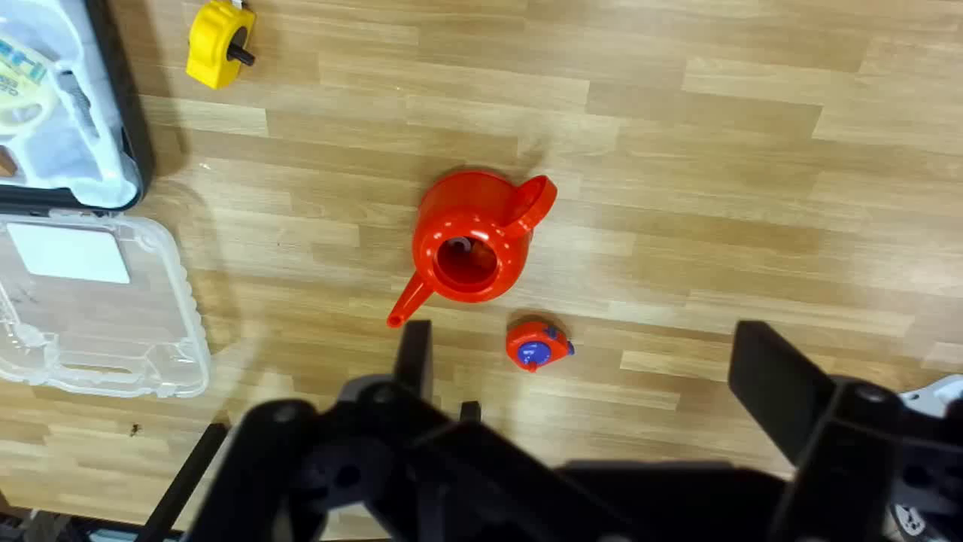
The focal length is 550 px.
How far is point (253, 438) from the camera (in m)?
0.100
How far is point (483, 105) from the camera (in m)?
0.481
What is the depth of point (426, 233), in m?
0.468
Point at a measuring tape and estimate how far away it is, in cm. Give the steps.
Position in the image: (216, 43)
Opposite edges: (188, 44), (247, 45)
Size in the image = √((247 - 188)² + (45 - 44)²) = 59 px
True size ≈ 4.4 cm
Depth = focal length × true size / size in the image = 550 × 4.4 / 59 = 41.0 cm
